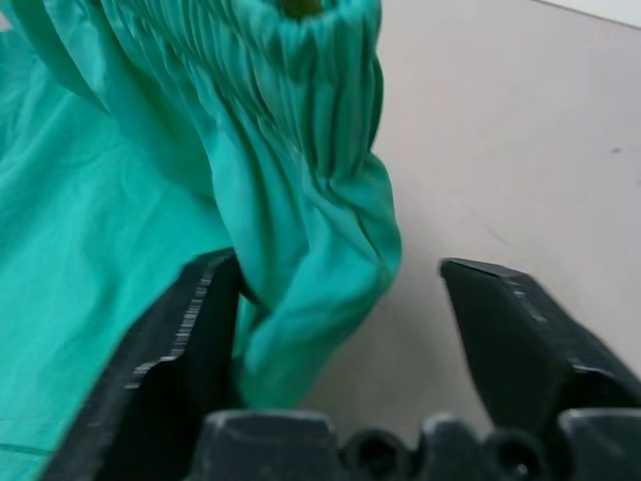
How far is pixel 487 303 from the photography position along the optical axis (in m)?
0.081

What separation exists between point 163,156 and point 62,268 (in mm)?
77

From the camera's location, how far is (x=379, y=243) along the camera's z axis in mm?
82

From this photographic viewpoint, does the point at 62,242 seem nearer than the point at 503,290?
No

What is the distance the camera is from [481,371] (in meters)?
0.084

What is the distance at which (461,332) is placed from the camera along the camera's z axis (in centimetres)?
9.5

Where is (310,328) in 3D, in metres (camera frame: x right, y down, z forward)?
(-0.001, 0.017, 0.077)

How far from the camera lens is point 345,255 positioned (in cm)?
7.8

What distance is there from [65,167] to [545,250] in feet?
0.727

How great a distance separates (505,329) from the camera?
0.243ft

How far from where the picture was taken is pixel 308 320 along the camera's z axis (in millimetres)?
76

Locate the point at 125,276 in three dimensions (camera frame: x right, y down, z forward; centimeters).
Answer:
(-8.1, 1.5, 16.4)

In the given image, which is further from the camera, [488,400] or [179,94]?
[179,94]

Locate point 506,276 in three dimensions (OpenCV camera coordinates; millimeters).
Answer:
(38, 7, 80)

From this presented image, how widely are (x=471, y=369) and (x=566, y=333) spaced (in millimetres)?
28

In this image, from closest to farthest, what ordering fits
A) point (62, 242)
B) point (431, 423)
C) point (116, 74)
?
point (431, 423)
point (116, 74)
point (62, 242)

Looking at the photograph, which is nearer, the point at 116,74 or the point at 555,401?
the point at 555,401

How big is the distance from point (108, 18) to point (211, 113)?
0.178ft

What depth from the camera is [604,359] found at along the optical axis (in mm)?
63

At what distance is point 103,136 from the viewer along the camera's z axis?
0.656ft

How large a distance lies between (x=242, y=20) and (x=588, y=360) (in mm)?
80

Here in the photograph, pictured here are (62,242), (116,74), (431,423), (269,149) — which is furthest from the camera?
(62,242)

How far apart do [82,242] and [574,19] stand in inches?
11.06
